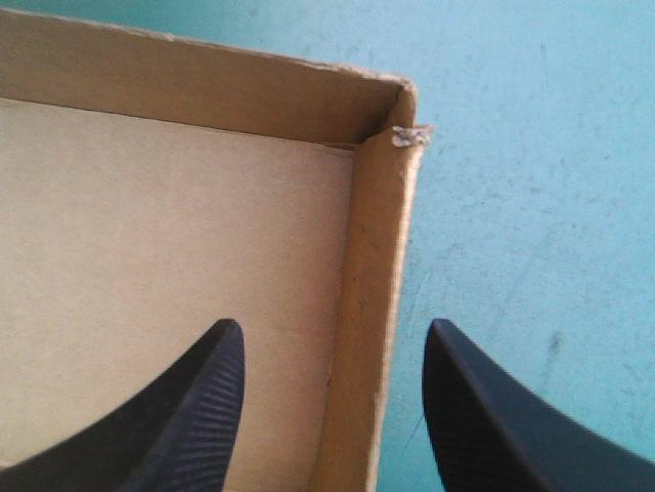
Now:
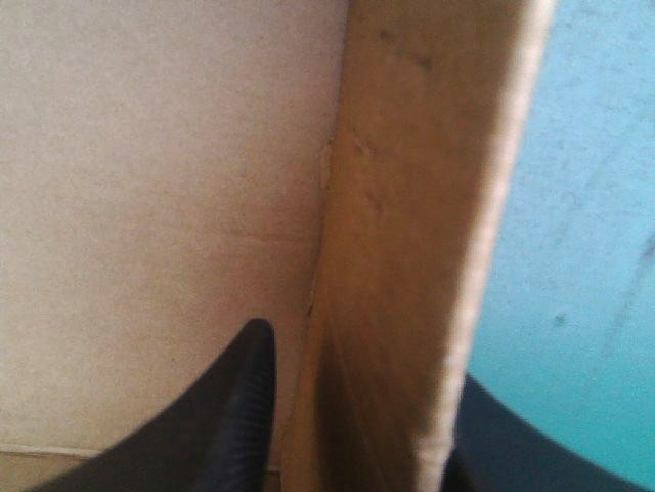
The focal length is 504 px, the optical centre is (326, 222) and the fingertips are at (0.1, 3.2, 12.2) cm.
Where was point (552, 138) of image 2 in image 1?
[479, 270]
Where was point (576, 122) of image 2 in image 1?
[494, 260]
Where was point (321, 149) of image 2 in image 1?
[336, 276]
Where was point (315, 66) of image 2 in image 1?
[332, 228]
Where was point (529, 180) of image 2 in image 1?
[467, 296]
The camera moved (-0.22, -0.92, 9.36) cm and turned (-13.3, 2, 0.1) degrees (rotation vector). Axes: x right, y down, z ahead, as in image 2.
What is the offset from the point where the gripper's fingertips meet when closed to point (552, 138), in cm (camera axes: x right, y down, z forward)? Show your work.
Match in image 1: (479, 270)
Lens distortion: small
With the camera's turn undone = (479, 270) rotated by (13.3, -2, -0.1) degrees = (461, 152)
Disparity in x = 461 - 552 = -91 px
Pixels from centre = 461 - 326 = 135 px
Depth = (focal length * move right - pixels from centre * move ahead) / disparity = (504 * (-0.22) - 135 * 9.36) / (-91) = (-110.88 - 1263.6) / (-91) = -1374.48 / (-91) = 15.1 cm
Right of the camera = (x - centre x) * depth / focal length = (552 - 326) * 15.1 / 504 = 6.8 cm
Down from the camera = (y - centre y) * depth / focal length = (138 - 222) * 15.1 / 504 = -2.5 cm
Offset = (right, down, depth) - fingertips = (6.8, -2.5, 15.1) - (0.1, 3.2, 12.2) = (6.7, -5.7, 2.9) cm
Is that point where the fingertips would close? no
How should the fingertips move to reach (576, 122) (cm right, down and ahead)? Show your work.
Match in image 1: (494, 260)
Lens distortion: small
With the camera's turn undone = (494, 260) rotated by (13.3, -2, -0.1) degrees = (476, 142)
Disparity in x = 476 - 576 = -100 px
Pixels from centre = 476 - 326 = 150 px
Depth = (focal length * move right - pixels from centre * move ahead) / disparity = (504 * (-0.22) - 150 * 9.36) / (-100) = (-110.88 - 1404) / (-100) = -1514.88 / (-100) = 15.1 cm
Right of the camera = (x - centre x) * depth / focal length = (576 - 326) * 15.1 / 504 = 7.5 cm
Down from the camera = (y - centre y) * depth / focal length = (122 - 222) * 15.1 / 504 = -3.0 cm
Offset = (right, down, depth) - fingertips = (7.5, -3.0, 15.1) - (0.1, 3.2, 12.2) = (7.4, -6.2, 2.9) cm
Is that point where the fingertips would close? no
